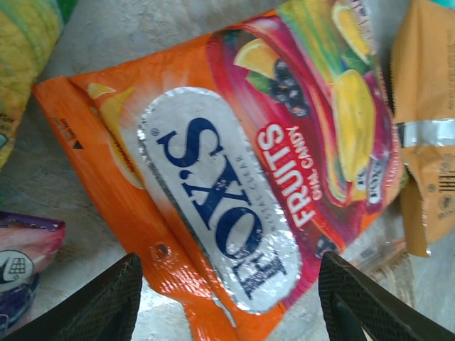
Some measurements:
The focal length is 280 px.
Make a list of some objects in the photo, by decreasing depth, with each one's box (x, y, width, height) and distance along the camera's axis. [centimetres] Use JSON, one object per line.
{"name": "brown wrapper", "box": [392, 0, 63, 256], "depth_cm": 16.9}
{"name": "orange candy bag", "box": [34, 0, 369, 341], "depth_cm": 10.2}
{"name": "purple plastic wrapper", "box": [0, 212, 65, 126], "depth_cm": 7.9}
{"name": "yellow green plastic packet", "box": [0, 0, 77, 170], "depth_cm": 7.2}

